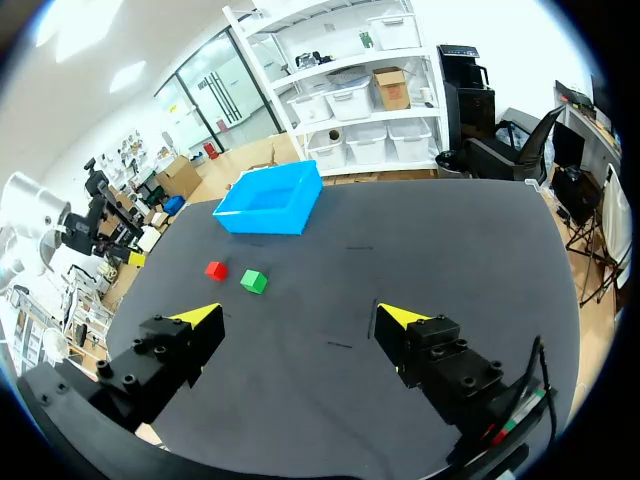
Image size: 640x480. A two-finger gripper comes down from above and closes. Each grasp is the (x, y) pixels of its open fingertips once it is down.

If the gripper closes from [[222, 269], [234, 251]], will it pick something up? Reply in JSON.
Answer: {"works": false, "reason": "finger_hits_object"}

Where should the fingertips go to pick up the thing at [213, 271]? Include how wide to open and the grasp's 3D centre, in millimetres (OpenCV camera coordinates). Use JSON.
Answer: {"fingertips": [[212, 282], [224, 263]], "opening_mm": 49, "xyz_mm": [-192, 84, 421]}

